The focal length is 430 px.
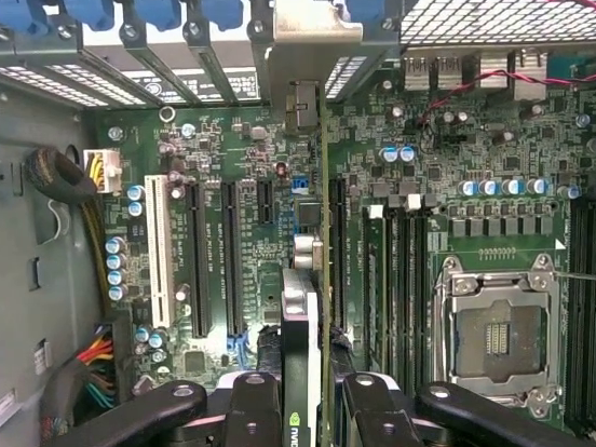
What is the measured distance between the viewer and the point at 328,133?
244mm

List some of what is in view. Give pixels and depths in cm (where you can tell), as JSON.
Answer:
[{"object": "CPU socket", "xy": [498, 329], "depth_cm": 26.0}, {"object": "gpu", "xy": [312, 308]}]

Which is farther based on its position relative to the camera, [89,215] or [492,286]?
[492,286]

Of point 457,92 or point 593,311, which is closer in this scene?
point 457,92

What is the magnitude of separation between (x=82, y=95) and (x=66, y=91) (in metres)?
0.013

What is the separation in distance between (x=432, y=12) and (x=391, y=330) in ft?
0.563

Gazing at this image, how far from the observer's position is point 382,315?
254mm

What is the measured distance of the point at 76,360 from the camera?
0.657 feet

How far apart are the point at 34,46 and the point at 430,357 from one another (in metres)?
0.249

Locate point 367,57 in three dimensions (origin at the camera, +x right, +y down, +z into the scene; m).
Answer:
(0.025, -0.059, 0.151)

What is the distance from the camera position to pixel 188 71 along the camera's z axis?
168 millimetres

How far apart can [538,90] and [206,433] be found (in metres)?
0.222

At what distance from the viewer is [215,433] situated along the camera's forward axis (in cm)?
9.4

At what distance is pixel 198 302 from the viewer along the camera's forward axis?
0.247m

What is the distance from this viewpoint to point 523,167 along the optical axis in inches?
9.92

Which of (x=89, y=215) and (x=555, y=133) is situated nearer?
(x=89, y=215)

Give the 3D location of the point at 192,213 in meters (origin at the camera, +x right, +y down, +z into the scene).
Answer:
(-0.059, -0.006, 0.237)

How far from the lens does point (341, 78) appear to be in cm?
18.4
